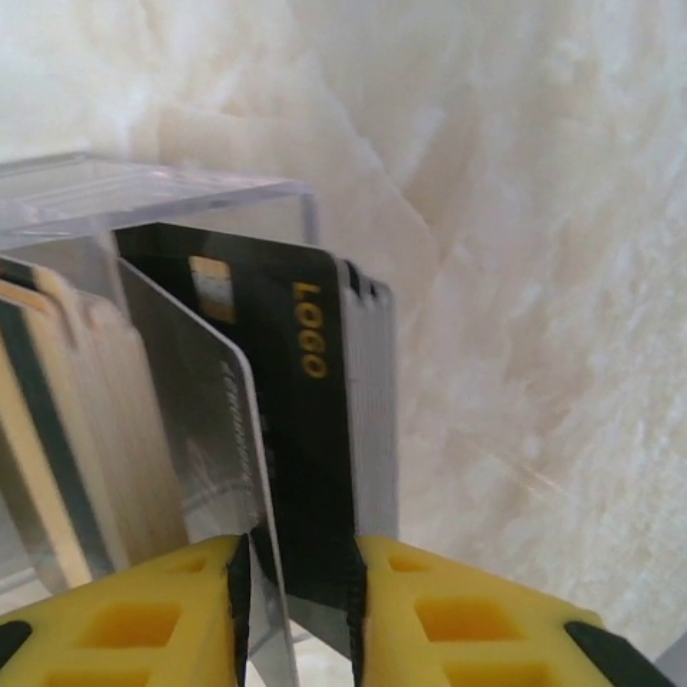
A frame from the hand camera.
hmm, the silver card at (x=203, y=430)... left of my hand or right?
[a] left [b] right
a
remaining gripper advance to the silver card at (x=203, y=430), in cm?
1.1 centimetres
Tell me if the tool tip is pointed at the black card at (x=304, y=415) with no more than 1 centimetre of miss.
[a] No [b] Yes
a
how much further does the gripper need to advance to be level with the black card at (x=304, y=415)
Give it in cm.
0.5 centimetres
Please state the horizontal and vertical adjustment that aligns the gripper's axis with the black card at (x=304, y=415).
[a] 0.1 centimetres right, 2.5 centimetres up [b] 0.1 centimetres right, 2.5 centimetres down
a
